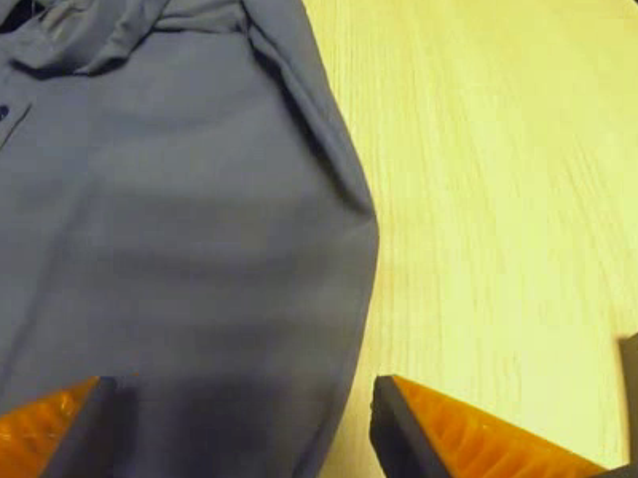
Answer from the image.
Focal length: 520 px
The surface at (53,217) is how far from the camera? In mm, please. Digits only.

219

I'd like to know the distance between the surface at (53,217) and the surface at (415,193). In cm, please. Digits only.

18.1

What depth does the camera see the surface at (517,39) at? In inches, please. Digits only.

14.6

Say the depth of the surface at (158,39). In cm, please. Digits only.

31.3

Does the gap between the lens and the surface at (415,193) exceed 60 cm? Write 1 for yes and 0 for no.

0

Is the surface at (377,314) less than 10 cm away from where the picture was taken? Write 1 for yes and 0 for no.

0

